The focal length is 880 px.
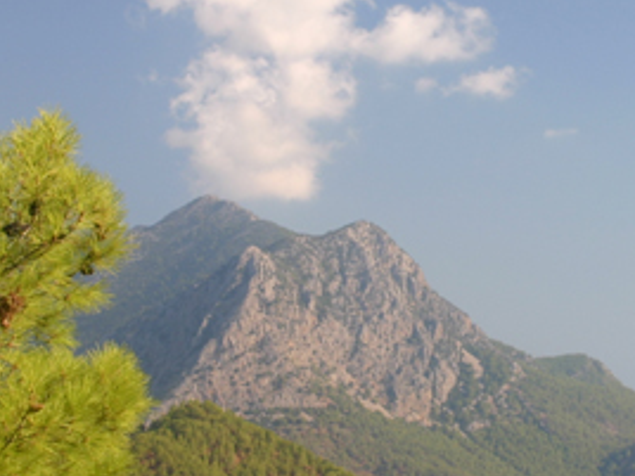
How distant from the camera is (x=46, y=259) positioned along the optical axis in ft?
11.8

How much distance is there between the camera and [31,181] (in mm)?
3649

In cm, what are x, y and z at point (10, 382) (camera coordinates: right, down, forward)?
(-97, 49, 314)

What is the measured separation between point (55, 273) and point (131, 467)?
80cm

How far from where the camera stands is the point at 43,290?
3.65 metres

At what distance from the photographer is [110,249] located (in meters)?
3.78

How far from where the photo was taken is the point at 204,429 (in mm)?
81180

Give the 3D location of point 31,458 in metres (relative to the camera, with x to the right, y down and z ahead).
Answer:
(-0.89, 0.72, 3.04)

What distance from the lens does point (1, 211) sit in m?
3.71

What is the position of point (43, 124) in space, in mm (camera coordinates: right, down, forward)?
(-1041, -440, 3840)

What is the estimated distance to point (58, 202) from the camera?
368cm

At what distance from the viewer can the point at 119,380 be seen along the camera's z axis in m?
3.33

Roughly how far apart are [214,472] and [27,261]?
75.3 m

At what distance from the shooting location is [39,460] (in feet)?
10.1
